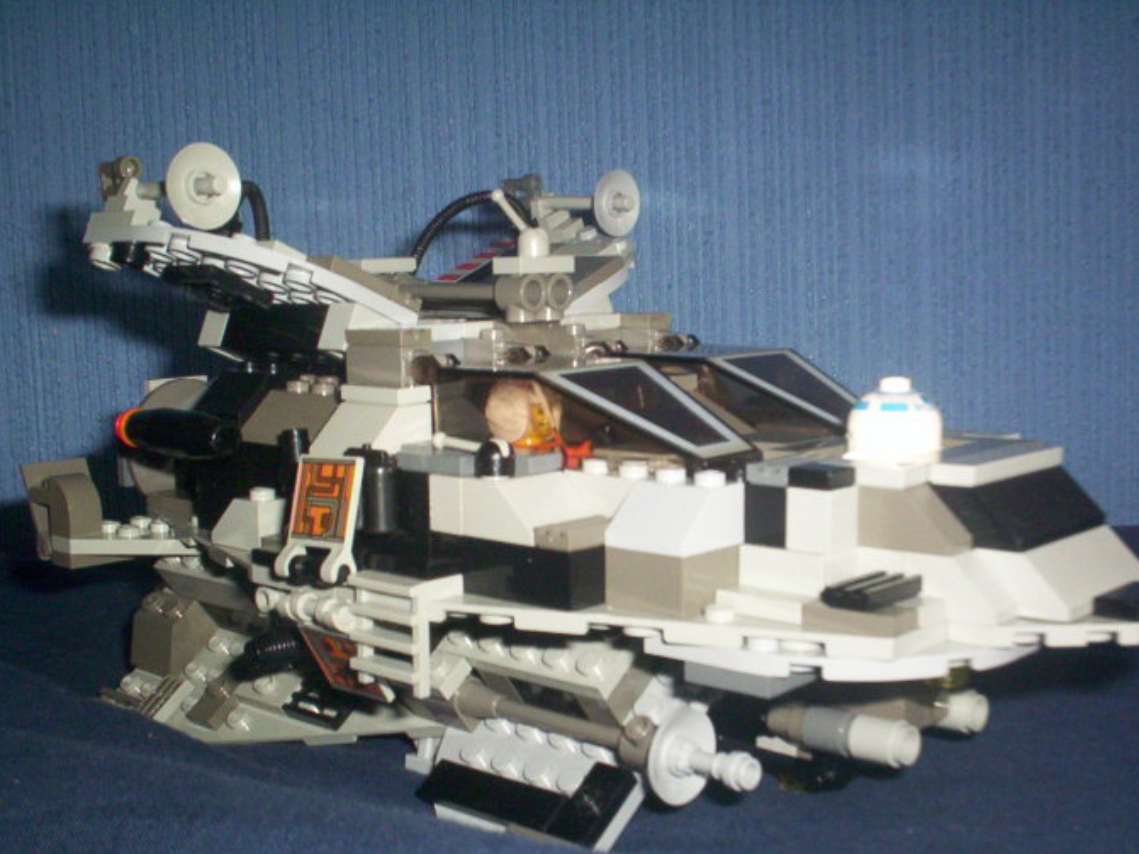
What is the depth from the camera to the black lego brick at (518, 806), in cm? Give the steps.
Opposite edges: (428, 774), (636, 814)
Actual size across the line of sight ≈ 3.8 cm
Apparent size = √((636 - 428)² + (814 - 774)²) = 212 px
Focal length ≈ 1520 px
Depth = focal length · actual size / apparent size = 1520 · 3.8 / 212 = 27.2 cm
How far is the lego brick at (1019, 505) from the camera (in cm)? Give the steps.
Opposite edges: (933, 487), (1105, 521)
Actual size across the line of sight ≈ 2.9 cm
Apparent size = √((1105 - 933)² + (521 - 487)²) = 175 px
Depth = focal length · actual size / apparent size = 1520 · 2.9 / 175 = 25.2 cm
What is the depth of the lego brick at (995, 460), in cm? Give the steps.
Opposite edges: (929, 477), (1061, 447)
Actual size across the line of sight ≈ 2.2 cm
Apparent size = √((1061 - 929)² + (477 - 447)²) = 135 px
Depth = focal length · actual size / apparent size = 1520 · 2.2 / 135 = 24.8 cm
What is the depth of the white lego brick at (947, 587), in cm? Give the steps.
Opposite edges: (850, 577), (1028, 577)
Actual size across the line of sight ≈ 2.8 cm
Apparent size = 1028 - 850 = 178 px
Depth = focal length · actual size / apparent size = 1520 · 2.8 / 178 = 23.9 cm
